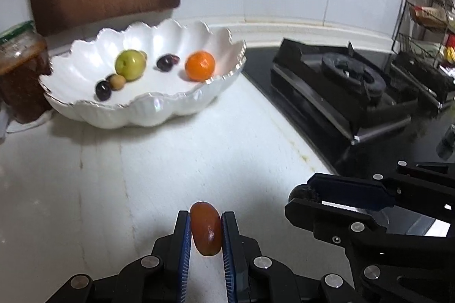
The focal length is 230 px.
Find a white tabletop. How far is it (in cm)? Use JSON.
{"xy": [64, 204], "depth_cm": 19.9}
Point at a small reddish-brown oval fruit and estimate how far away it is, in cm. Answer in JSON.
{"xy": [206, 234], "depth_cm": 11.2}
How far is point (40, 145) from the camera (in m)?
0.254
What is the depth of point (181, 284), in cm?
7.2
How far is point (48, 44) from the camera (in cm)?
33.6
